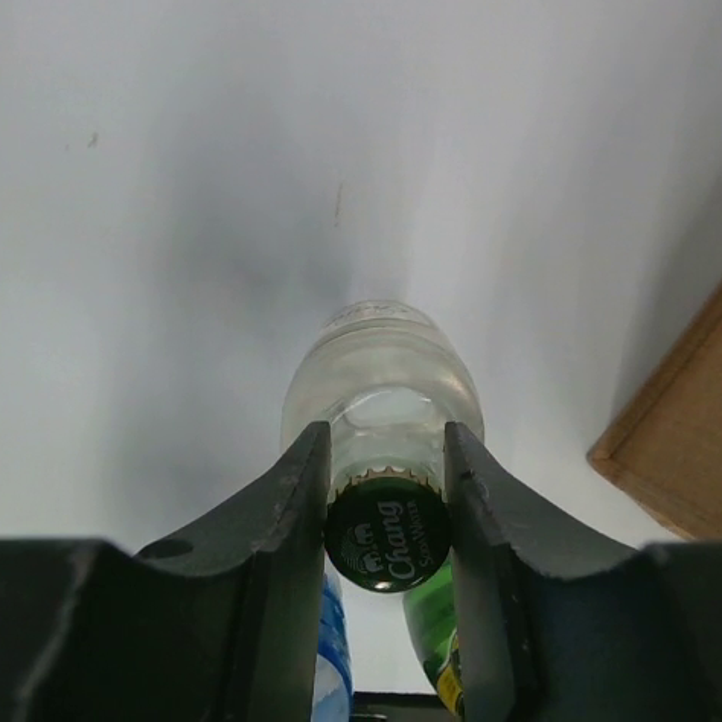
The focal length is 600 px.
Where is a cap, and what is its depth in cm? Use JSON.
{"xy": [386, 532], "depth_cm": 12.1}
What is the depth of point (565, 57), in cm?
35.4
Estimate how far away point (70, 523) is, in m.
0.35
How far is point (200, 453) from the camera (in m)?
0.36
